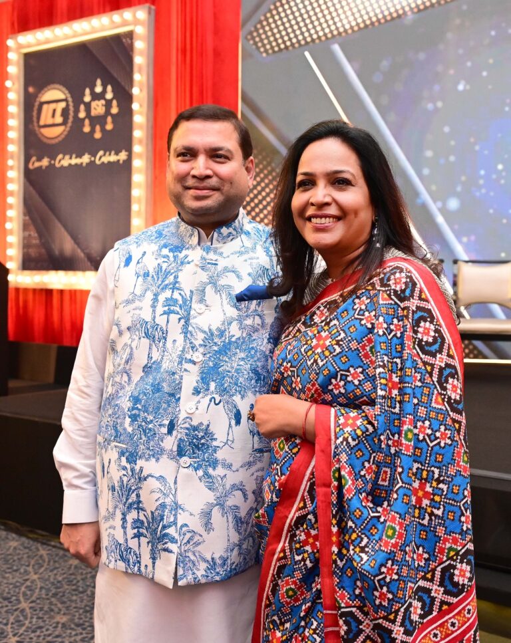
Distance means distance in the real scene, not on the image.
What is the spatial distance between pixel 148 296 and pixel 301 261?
34cm

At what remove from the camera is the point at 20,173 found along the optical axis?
4785mm

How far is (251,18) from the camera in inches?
169

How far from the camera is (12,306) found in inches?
195

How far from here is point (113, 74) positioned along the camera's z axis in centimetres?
432

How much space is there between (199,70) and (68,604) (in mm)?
3226

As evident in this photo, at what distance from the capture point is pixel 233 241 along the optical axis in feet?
4.66

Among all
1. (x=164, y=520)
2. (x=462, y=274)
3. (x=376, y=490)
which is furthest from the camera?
(x=462, y=274)

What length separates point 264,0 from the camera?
434 centimetres

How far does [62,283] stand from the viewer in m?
4.60

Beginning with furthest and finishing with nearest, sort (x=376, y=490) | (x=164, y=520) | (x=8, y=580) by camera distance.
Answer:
(x=8, y=580) > (x=164, y=520) > (x=376, y=490)

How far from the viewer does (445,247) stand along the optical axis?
14.1ft

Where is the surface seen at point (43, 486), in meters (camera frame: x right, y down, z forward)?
(-0.94, 0.73, 2.83)

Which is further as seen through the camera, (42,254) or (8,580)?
(42,254)

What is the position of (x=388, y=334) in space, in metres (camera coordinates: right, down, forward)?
(0.21, 0.02, 1.00)

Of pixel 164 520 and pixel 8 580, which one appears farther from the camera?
pixel 8 580

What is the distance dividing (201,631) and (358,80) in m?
3.85

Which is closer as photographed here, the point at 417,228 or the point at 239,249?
the point at 239,249

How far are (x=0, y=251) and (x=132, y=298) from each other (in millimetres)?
4046

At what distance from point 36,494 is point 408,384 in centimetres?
234

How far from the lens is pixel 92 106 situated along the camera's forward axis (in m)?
4.43

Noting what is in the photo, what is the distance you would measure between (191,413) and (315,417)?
1.09ft

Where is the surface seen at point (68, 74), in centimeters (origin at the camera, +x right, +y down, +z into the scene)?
(-133, -176, 452)
